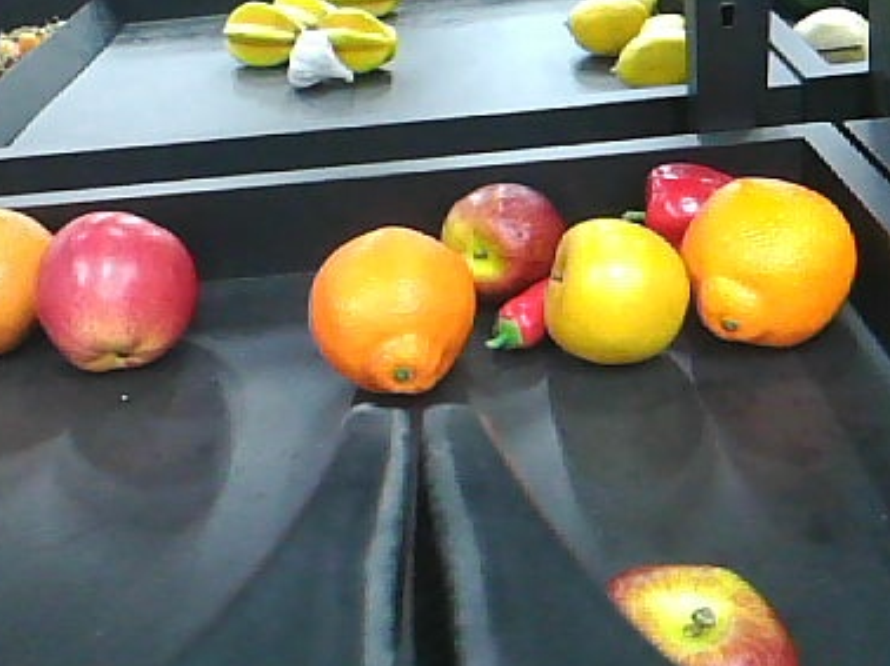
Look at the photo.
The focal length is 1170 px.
Prompt: Which horizontal and vertical shift centers the end effector on the dark red apple? I need it in millimeters. Just the number. Count right and down as positive.
Response: (+90, +192)

Prompt: How much further along its pointing direction must the tool tip go to reach the level of the dark red apple? I need it in millimeters. Just the number.
Response: 196

